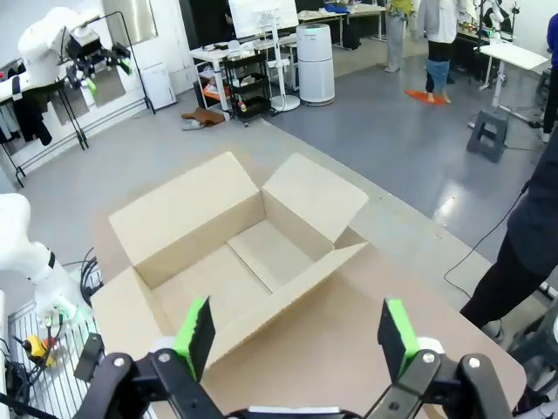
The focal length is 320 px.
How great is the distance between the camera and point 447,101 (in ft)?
10.297

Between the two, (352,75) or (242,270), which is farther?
(352,75)

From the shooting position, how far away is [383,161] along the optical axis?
7.912 feet

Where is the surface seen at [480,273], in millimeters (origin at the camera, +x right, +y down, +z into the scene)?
(1191, 332, 1556)

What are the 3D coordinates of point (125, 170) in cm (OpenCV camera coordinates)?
(-146.1, -44.6, 270.4)

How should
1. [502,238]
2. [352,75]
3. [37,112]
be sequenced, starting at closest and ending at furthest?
[502,238] → [37,112] → [352,75]

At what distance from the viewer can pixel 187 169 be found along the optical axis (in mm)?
1032

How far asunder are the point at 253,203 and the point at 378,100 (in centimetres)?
303.5

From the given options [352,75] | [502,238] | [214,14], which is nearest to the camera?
[502,238]

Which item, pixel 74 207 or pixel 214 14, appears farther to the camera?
pixel 214 14

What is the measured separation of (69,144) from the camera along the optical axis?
331.9 centimetres

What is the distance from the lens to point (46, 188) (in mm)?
2727

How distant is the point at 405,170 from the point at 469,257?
35.83 inches

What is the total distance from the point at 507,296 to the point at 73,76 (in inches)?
55.51

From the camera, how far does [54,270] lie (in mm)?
731

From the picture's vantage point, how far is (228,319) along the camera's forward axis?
2.029ft

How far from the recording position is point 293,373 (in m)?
0.523

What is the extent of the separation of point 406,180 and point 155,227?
2010 mm

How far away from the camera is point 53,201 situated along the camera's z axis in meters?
2.540

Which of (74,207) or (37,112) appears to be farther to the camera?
(37,112)

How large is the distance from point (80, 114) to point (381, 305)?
4.109 metres

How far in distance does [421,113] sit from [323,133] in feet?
3.877

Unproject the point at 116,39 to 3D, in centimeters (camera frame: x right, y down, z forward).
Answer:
(-200.8, -218.8, 302.7)
